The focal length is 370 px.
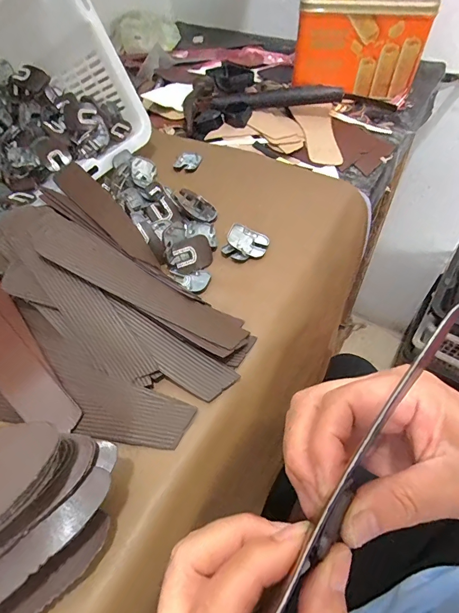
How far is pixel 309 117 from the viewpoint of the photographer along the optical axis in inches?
21.18

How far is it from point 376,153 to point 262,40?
47.4cm

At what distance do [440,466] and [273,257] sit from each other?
0.746ft

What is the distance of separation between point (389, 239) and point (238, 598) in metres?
1.027

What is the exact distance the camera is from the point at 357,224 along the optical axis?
1.453 feet

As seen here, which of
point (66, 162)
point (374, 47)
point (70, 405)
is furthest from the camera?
point (374, 47)

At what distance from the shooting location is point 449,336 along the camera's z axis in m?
0.836

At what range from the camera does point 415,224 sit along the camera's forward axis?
96.8cm

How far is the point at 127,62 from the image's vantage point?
679 millimetres

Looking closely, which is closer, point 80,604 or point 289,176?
point 80,604

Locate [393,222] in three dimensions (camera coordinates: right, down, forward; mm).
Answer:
(439, -226, 986)

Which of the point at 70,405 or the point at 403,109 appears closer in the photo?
the point at 70,405

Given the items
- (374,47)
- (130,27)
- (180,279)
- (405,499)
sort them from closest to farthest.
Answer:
(405,499) → (180,279) → (374,47) → (130,27)

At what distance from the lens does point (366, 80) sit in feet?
1.856

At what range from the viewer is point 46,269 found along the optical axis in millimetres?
282

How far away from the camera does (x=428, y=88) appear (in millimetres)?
693

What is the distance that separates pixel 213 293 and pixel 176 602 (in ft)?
0.730

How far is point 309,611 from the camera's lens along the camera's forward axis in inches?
5.56

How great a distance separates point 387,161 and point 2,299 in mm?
477

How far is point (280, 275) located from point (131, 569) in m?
0.245

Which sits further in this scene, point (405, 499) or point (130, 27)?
point (130, 27)

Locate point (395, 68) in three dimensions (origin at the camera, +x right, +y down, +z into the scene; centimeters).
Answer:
(24.8, -35.6, 55.0)

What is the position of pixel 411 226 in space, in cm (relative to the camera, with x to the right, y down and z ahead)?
(48.2, -21.3, 97.5)
